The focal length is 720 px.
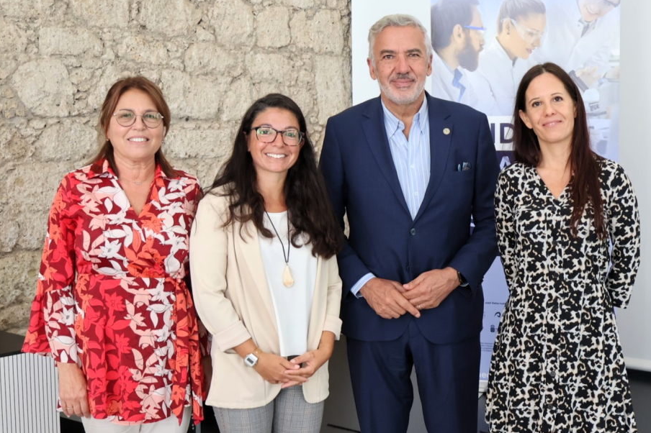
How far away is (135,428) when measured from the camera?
2068mm

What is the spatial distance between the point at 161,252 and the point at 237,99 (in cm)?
236

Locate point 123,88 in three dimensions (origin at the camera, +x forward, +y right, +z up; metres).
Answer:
(2.08, -0.57, 0.36)

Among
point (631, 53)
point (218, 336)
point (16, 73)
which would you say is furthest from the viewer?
point (631, 53)

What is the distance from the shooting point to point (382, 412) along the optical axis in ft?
7.25

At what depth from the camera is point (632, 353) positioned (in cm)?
393

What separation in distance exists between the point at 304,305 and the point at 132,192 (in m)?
0.58

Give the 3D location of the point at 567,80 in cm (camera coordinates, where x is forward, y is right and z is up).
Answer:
(199, 67, 38)

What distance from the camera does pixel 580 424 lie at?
184 cm

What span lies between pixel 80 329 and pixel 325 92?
3.10m

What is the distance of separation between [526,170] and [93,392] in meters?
1.34

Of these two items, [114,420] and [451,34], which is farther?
[451,34]

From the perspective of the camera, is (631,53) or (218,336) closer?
(218,336)

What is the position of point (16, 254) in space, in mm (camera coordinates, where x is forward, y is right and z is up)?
(3249, -1359, -171)

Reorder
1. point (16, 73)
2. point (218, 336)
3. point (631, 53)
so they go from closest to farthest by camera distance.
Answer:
point (218, 336) → point (16, 73) → point (631, 53)

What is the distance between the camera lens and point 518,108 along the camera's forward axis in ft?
6.70

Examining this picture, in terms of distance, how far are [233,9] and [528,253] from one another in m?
2.87

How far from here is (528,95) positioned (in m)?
2.01

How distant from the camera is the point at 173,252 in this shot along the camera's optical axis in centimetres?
204

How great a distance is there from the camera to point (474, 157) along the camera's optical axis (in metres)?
2.27

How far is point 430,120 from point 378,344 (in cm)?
72

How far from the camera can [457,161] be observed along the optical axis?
7.32 feet

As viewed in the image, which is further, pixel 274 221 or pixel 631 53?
pixel 631 53
